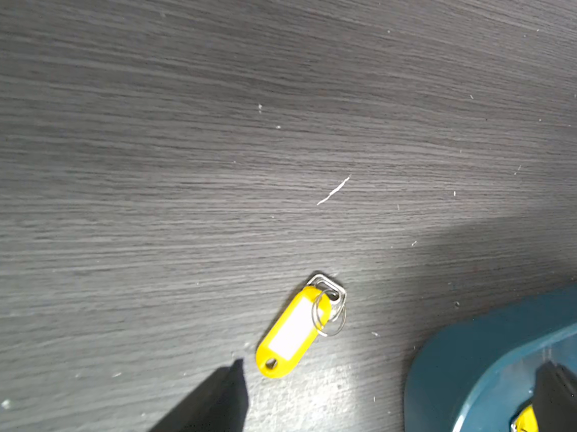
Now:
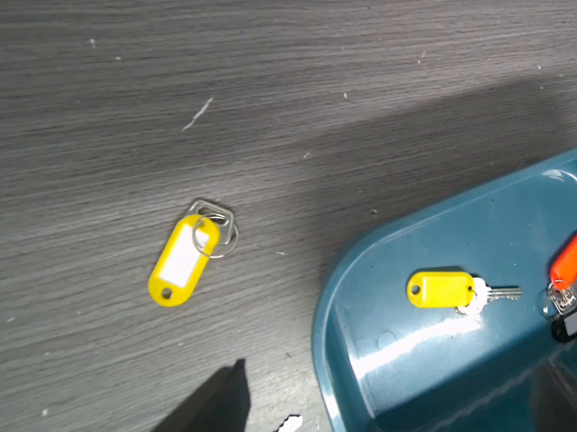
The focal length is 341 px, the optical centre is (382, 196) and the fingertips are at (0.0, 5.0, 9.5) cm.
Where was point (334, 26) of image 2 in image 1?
[457, 130]
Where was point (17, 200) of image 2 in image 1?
[155, 251]
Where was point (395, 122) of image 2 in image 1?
[488, 224]
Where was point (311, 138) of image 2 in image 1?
[421, 228]
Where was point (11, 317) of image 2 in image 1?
[118, 372]
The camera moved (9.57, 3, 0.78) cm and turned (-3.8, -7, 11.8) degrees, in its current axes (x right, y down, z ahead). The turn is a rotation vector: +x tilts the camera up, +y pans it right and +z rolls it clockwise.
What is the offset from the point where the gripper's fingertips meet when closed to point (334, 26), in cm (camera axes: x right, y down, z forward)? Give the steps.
Same point in image 1: (457, 130)
Lens distortion: small
Without the rotation = (457, 130) rotated by (3.8, 7, -11.8) degrees = (485, 85)
Disparity in x = 485 − 334 = 151 px
Pixels from centre = 485 − 382 = 103 px
Depth = (focal length × move right − pixels from centre × move ahead) ÷ disparity = (341 × 9.57 − 103 × 0.78) ÷ 151 = (3263.37 − 80.34) ÷ 151 = 3183.03 ÷ 151 = 21.1 cm
Right of the camera ≈ -3.0 cm
Down from the camera ≈ -9.9 cm
Offset = (right, down, depth) − fingertips = (-3.0, -9.9, 21.1) − (0.0, 5.0, 9.5) = (-3.0, -14.9, 11.6) cm
Would closing now pinch that exact spot? no
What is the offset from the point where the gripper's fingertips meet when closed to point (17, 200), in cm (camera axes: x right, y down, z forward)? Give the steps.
Same point in image 1: (155, 251)
Lens distortion: small
Without the rotation = (155, 251) rotated by (3.8, 7, -11.8) degrees = (225, 263)
Disparity in x = 225 − 17 = 208 px
Pixels from centre = 225 − 382 = -157 px
Depth = (focal length × move right − pixels from centre × move ahead) ÷ disparity = (341 × 9.57 − (-157) × 0.78) ÷ 208 = (3263.37 − (-122.46)) ÷ 208 = 3385.83 ÷ 208 = 16.3 cm
Right of the camera = (x − centre x) × depth ÷ focal length = (17 − 382) × 16.3 ÷ 341 = -17.4 cm
Down from the camera = (y − centre y) × depth ÷ focal length = (200 − 196) × 16.3 ÷ 341 = 0.2 cm
Offset = (right, down, depth) − fingertips = (-17.4, 0.2, 16.3) − (0.0, 5.0, 9.5) = (-17.4, -4.8, 6.8) cm
Would closing now pinch that exact spot? no
